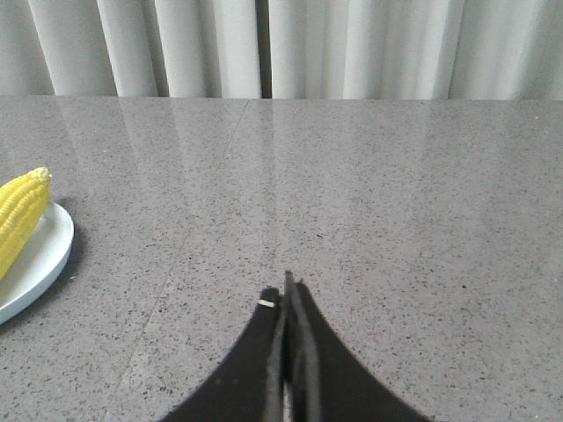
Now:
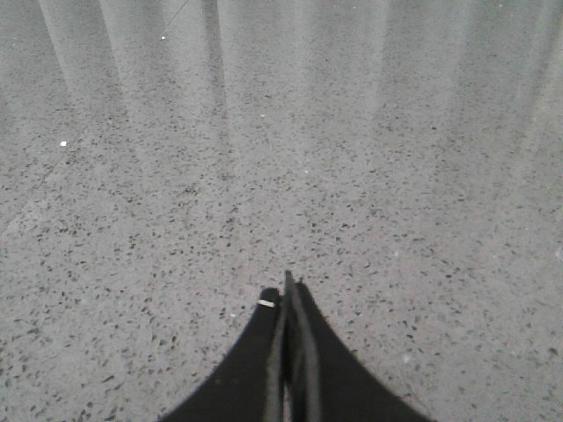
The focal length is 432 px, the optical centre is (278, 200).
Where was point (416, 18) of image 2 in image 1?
[455, 135]
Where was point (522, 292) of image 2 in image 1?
out of view
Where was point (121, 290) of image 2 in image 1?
out of view
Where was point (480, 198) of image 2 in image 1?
[501, 378]
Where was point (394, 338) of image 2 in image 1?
out of view
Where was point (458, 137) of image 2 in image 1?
[486, 300]
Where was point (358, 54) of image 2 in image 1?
[399, 184]
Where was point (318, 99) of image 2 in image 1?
[362, 242]
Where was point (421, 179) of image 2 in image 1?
[451, 351]
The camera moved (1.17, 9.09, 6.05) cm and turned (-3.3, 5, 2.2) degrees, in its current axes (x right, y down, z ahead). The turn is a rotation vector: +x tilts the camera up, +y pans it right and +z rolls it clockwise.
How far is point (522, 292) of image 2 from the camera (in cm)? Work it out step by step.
Same point in image 1: out of view, so can't triangulate
Depth ≈ 17.8 cm
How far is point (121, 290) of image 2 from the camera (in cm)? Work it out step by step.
Same point in image 1: out of view, so can't triangulate
Depth ≈ 18.0 cm
